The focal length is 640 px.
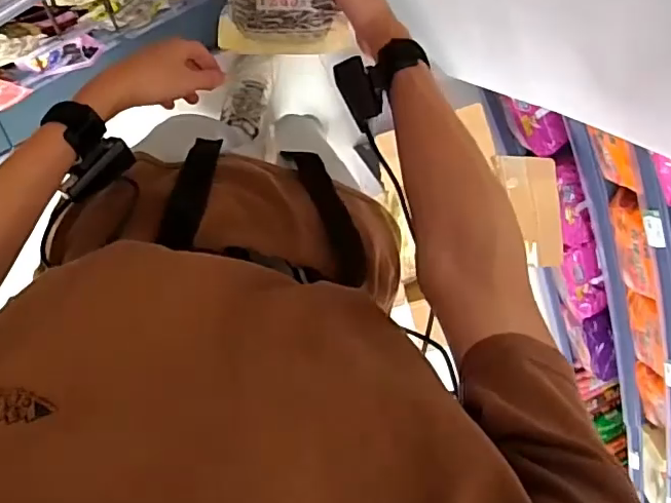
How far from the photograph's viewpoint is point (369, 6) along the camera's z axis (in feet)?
1.97

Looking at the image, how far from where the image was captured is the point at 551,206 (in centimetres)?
120.4

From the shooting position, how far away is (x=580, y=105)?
0.70 meters

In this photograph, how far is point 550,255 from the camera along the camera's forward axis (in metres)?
1.25

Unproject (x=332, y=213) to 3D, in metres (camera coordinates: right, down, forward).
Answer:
(-0.003, -0.036, 0.602)

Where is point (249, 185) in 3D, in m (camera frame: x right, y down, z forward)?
(-0.078, -0.059, 0.566)

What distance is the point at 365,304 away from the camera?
1.472ft

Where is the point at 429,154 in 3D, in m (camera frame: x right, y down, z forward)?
(0.075, -0.073, 0.496)

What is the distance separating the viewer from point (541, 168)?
1.18 m

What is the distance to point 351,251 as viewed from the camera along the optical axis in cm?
57.0

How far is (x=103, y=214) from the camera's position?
0.51m

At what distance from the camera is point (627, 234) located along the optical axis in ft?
3.72
